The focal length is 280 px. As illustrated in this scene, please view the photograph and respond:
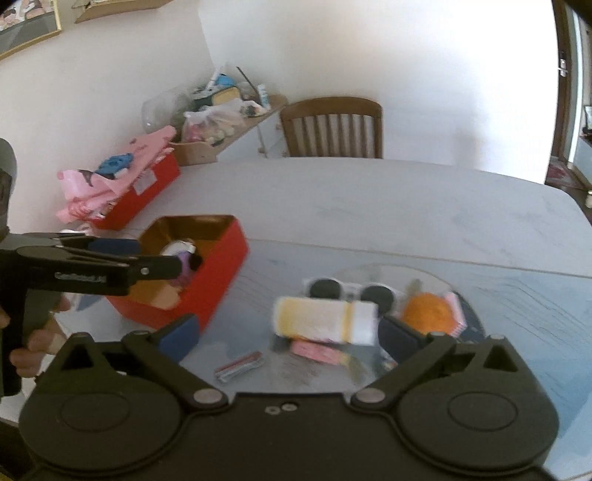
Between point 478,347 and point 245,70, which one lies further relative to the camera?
point 245,70

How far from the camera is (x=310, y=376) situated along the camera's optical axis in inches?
10.37

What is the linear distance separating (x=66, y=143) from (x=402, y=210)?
3.018 feet

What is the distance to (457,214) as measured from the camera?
39.2 cm

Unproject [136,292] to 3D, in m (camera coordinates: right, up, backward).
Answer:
(-0.257, -0.066, -0.400)

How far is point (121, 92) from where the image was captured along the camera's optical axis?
0.704 meters

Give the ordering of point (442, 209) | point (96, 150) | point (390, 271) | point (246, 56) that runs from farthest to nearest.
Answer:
point (246, 56)
point (96, 150)
point (442, 209)
point (390, 271)

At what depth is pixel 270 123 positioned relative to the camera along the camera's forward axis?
3.412 feet

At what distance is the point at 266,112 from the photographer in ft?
3.393

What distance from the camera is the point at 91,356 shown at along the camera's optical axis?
0.202ft

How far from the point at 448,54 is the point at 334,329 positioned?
1135mm

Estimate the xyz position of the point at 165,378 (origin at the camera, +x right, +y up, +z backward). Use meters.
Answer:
(-0.033, -0.032, -0.061)

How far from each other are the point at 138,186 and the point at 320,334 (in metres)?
0.621

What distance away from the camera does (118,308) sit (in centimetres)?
35.3

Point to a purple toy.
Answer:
(184, 265)

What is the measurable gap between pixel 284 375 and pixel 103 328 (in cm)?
32.0

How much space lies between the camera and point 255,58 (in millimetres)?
1031

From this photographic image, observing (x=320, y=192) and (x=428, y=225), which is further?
(x=320, y=192)

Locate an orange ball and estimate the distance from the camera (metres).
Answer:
(427, 313), 0.233 metres
